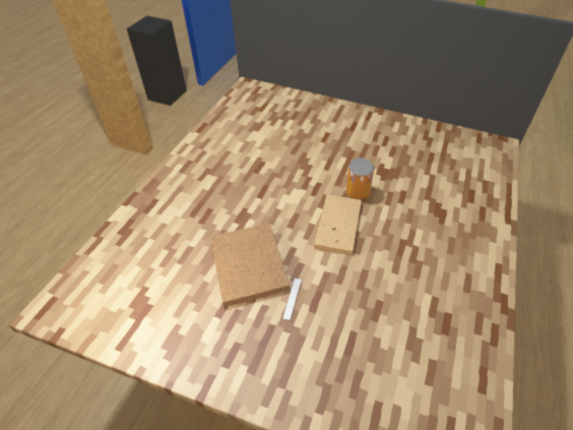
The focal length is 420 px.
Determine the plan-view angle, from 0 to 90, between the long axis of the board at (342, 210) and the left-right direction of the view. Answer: 76°.
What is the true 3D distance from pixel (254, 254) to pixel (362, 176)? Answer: 36.8 cm.
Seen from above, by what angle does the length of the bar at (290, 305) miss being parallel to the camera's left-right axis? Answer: 75°.
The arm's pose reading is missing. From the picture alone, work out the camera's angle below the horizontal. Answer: 49°.
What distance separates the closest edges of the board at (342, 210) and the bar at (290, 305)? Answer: 10.6 cm.
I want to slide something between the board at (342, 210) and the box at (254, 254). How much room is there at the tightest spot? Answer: 9.6 cm.
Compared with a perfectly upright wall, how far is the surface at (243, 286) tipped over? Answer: 90°.
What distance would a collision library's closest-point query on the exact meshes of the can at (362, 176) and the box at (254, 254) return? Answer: 25.8 cm.
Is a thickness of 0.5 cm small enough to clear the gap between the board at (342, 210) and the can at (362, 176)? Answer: Yes.
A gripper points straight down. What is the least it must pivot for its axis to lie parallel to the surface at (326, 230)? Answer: 90°.
